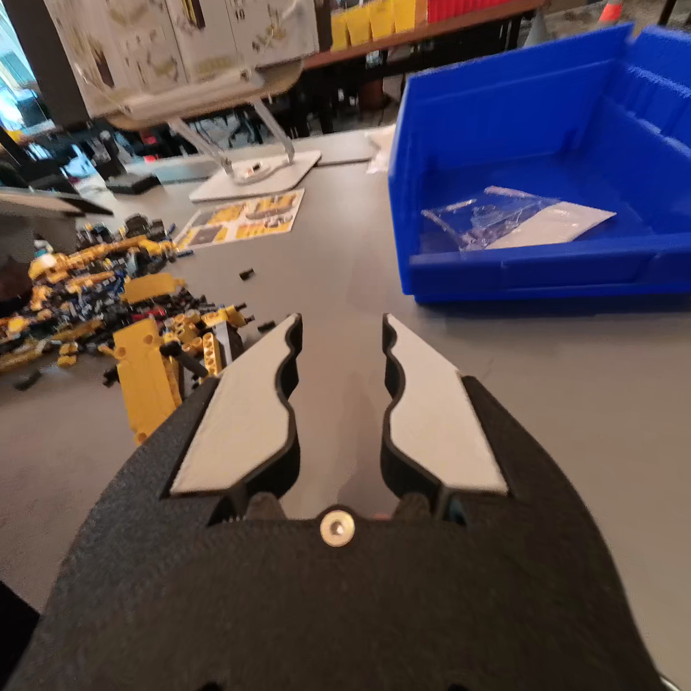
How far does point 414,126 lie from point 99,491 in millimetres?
462

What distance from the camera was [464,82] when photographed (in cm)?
32.7

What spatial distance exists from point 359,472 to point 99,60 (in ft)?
2.036

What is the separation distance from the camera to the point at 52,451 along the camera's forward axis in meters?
0.225

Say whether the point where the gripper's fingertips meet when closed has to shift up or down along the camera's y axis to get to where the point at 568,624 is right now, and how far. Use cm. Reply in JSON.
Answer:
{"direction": "down", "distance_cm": 5.4}

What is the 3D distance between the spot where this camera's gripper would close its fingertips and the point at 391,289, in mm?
124

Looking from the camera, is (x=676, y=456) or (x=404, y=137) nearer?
(x=676, y=456)

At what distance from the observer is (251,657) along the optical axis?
39mm

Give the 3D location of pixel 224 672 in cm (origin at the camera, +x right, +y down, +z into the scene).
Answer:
(-1.6, 4.2, 3.8)

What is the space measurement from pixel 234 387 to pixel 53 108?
0.675 meters

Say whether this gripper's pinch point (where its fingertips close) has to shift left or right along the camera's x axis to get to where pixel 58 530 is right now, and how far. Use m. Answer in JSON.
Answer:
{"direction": "left", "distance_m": 0.180}

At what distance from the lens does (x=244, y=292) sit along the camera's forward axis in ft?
1.020

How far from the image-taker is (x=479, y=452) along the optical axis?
2.77 inches

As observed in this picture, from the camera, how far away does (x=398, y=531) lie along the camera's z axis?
52 millimetres

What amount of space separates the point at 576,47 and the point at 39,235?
1.887 ft

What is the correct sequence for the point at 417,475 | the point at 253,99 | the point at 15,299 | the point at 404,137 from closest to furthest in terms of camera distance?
the point at 417,475
the point at 404,137
the point at 15,299
the point at 253,99

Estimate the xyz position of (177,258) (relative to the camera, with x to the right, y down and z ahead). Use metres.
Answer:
(-0.231, -0.119, 0.398)

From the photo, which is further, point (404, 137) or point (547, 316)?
point (404, 137)

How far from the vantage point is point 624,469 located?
0.141m

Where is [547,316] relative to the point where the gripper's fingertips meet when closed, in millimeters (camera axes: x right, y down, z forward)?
(145, -6, 56)

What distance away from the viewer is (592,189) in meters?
0.293

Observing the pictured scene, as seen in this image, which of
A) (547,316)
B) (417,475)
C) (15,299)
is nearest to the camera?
(417,475)

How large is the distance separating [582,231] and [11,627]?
50.6cm

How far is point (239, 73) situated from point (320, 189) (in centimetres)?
15.9

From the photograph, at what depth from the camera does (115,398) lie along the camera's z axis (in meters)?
0.249

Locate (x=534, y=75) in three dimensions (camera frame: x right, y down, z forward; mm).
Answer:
(204, -291, 313)

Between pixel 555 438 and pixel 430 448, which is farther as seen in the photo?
pixel 555 438
